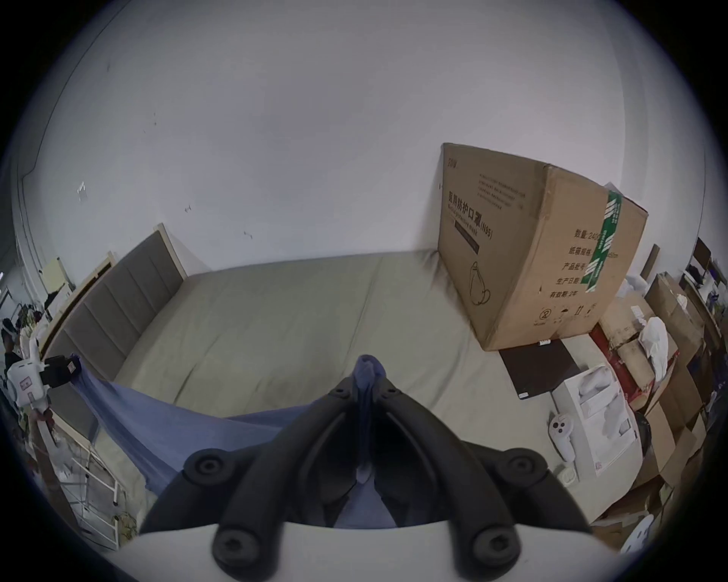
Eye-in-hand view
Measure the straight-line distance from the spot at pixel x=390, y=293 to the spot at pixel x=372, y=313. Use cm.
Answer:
approx 11.7 cm
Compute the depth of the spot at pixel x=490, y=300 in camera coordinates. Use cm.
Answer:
Maybe 51.0 cm.
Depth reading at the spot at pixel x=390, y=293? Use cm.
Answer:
It's 76.2 cm away.
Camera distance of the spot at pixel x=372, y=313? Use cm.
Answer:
About 69.0 cm.
